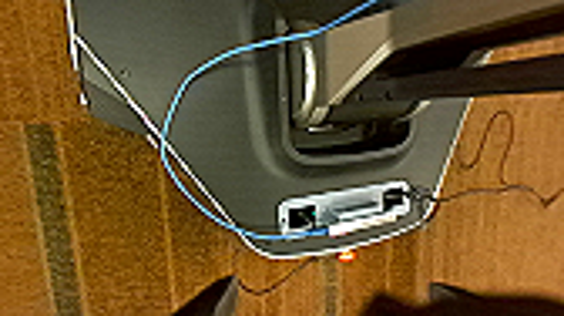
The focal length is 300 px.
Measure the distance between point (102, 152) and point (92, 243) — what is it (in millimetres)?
196

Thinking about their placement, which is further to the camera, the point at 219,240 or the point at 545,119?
the point at 545,119

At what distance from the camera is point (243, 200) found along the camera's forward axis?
0.401m

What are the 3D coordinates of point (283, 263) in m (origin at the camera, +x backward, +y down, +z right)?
(-0.805, 0.279, 0.004)

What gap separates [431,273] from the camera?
100.1 cm

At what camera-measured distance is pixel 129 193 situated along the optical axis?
2.156ft

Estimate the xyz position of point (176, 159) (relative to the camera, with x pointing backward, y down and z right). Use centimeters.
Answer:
(-39.7, 0.2, -13.8)

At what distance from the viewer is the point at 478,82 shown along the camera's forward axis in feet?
0.650

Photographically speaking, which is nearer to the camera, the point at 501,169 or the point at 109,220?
the point at 109,220

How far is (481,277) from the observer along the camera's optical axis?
1.081 meters

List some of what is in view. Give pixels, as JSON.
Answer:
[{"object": "blue cable", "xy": [172, 109]}]

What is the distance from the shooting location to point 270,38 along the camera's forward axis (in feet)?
1.206

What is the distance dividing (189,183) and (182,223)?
0.346 meters

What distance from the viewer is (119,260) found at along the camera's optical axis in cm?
66.8

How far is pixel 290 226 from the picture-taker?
428 mm

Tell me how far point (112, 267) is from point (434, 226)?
925mm

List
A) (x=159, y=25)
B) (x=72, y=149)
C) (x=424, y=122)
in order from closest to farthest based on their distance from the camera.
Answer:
(x=159, y=25)
(x=424, y=122)
(x=72, y=149)

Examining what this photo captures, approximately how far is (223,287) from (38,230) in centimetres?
68.7
